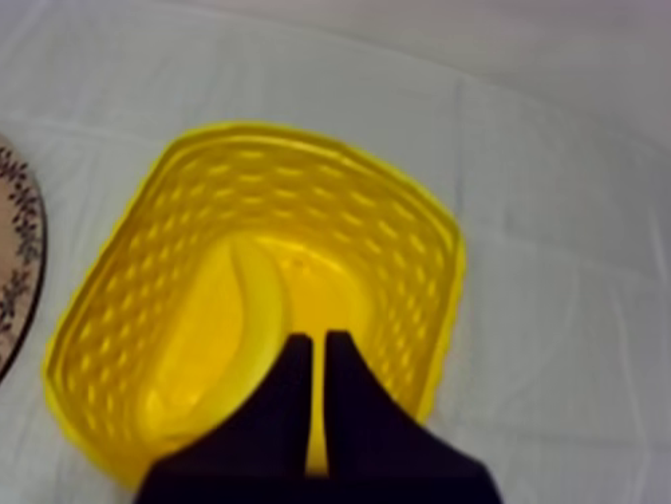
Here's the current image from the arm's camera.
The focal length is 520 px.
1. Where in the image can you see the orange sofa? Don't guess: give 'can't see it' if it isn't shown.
can't see it
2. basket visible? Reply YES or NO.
YES
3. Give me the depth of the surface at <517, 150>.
~48 centimeters
